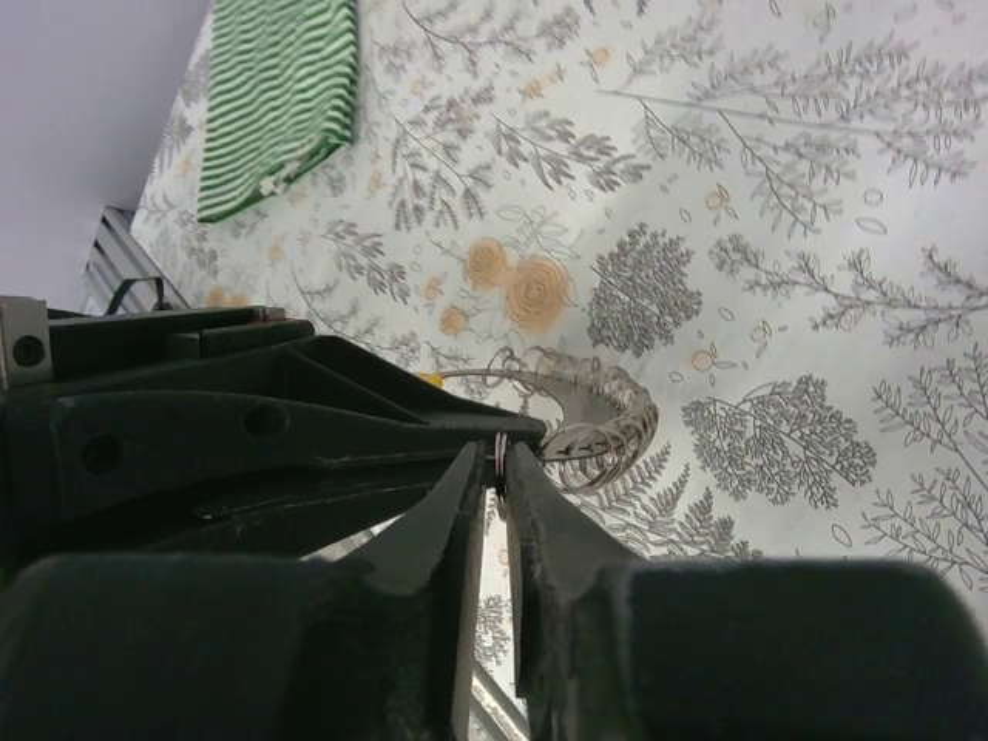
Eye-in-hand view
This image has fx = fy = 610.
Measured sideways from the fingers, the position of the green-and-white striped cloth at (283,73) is 170 mm left.
